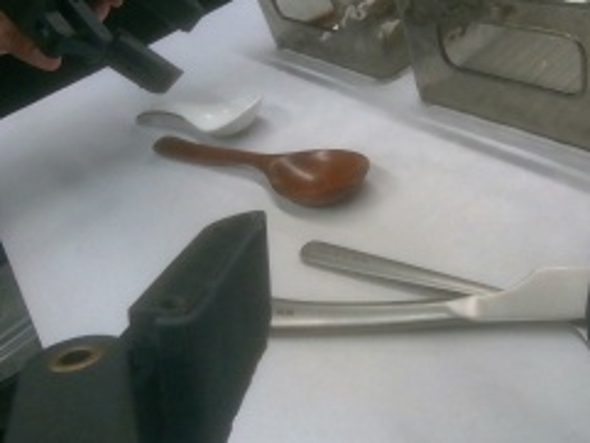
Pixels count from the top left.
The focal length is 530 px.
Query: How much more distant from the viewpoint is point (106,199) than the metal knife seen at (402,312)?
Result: 15.6 cm
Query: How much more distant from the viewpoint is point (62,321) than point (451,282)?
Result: 7.8 cm
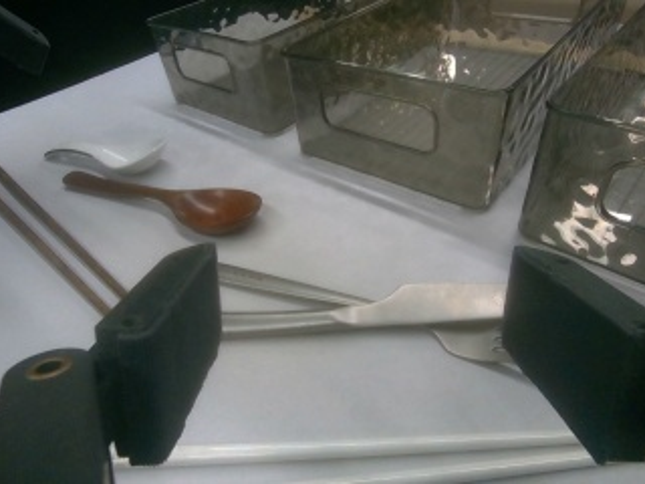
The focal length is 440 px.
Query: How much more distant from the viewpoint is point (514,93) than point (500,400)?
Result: 4.1 cm
